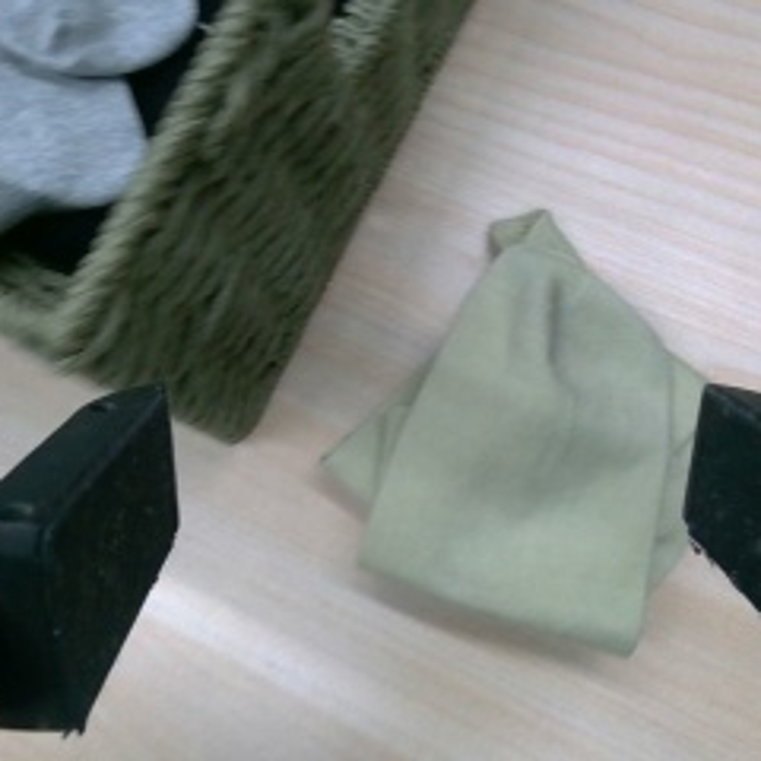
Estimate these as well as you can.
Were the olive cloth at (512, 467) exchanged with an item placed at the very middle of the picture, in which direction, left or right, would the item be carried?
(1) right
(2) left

1

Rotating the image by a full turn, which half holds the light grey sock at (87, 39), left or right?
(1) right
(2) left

2

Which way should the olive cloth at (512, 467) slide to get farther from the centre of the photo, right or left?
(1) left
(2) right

2

